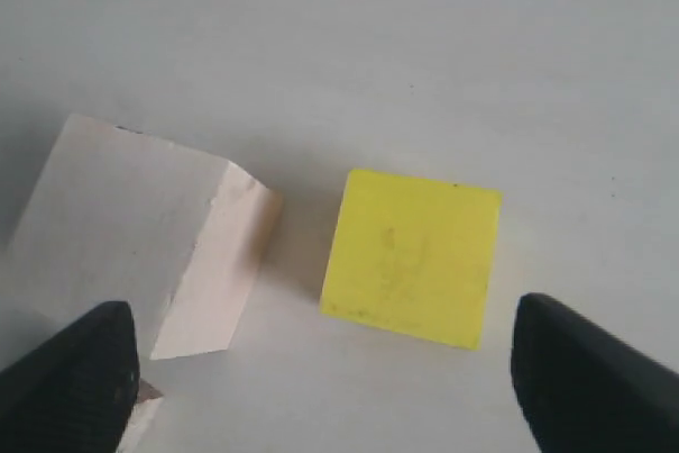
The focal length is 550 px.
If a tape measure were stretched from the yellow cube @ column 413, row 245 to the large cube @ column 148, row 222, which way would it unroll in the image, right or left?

left

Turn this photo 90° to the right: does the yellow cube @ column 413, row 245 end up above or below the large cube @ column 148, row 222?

below

